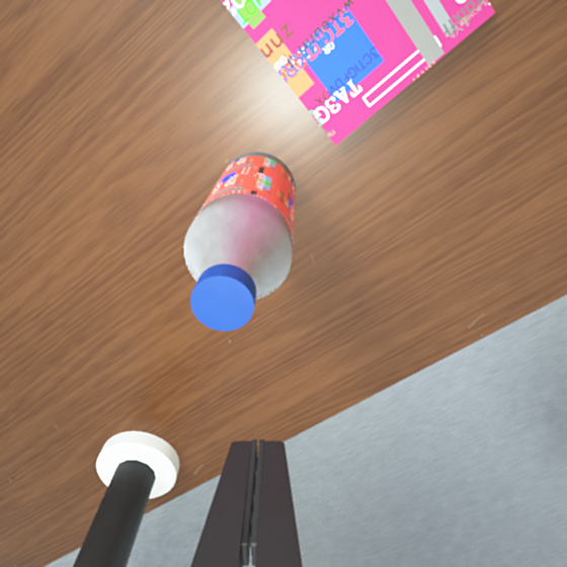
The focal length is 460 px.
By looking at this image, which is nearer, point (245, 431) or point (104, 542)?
point (104, 542)

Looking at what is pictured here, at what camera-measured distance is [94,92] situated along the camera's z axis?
352 mm

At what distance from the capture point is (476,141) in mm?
357

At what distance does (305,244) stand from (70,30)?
0.782 ft

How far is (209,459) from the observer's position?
20.98 inches

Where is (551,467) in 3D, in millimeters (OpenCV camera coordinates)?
(926, 636, 1598)

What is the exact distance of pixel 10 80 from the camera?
35.1 cm

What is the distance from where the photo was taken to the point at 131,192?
0.388 metres

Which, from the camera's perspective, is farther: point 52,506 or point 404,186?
point 52,506

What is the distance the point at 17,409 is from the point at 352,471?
136.8 centimetres

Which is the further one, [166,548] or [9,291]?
[166,548]

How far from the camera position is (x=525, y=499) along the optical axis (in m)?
1.679

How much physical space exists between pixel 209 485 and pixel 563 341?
129.2 cm

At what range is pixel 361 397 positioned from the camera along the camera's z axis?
48.1 cm

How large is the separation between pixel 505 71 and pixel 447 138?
5.8 centimetres

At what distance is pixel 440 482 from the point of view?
1656 millimetres

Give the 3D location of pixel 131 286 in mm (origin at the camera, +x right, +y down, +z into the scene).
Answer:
(-142, 2, 430)
